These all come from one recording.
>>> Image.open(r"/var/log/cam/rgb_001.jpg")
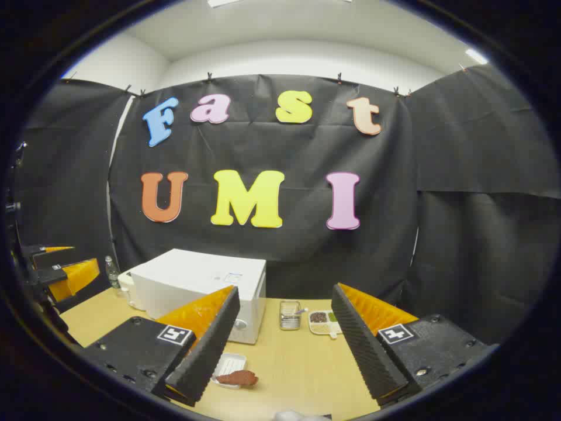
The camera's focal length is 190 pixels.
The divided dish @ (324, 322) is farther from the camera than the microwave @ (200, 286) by 14.2cm.
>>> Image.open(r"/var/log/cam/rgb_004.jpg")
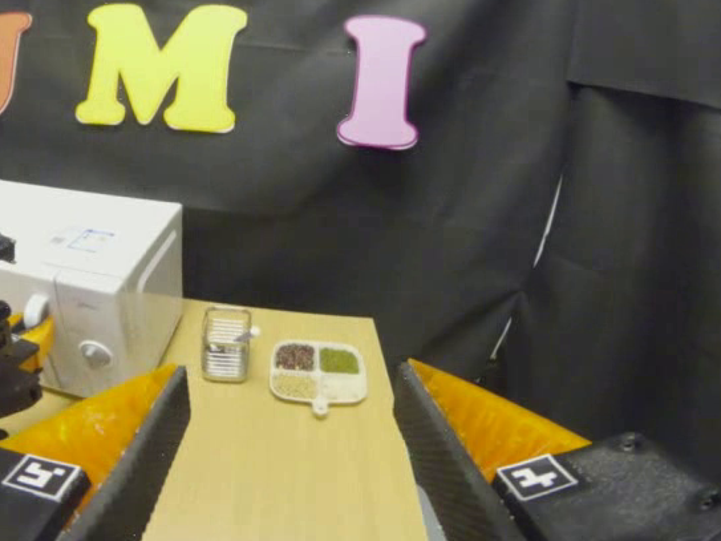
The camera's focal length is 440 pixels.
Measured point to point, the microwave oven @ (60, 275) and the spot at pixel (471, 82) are 84.4cm apart.
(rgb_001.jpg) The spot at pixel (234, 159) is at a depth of 90.1cm.
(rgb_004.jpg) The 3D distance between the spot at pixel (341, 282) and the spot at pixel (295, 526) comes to 64.6cm.
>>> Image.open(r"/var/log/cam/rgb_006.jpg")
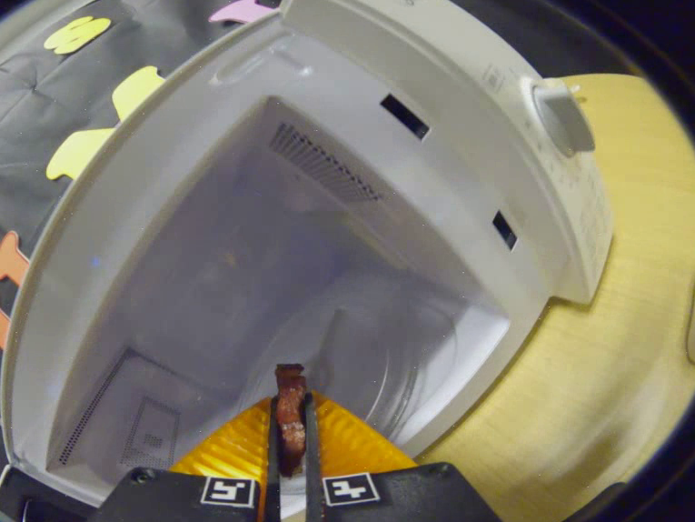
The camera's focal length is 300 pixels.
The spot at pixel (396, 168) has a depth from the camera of 11.2cm.
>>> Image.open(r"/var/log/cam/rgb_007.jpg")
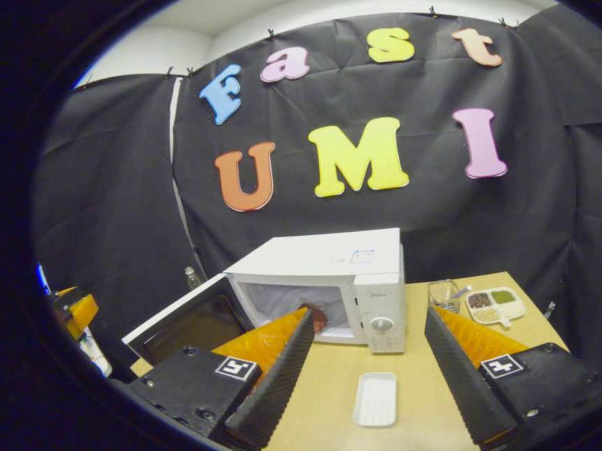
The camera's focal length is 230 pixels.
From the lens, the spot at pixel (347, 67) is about 69.4cm away.
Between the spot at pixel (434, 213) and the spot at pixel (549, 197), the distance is 51.9cm.
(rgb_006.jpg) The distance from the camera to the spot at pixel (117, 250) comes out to 6.7cm.
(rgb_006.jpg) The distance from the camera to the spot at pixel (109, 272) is 6.6cm.
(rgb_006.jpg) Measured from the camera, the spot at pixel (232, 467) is 6.3cm away.
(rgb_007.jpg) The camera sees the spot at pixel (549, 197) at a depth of 44.1cm.
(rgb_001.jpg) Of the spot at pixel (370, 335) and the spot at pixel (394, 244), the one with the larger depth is the spot at pixel (394, 244).
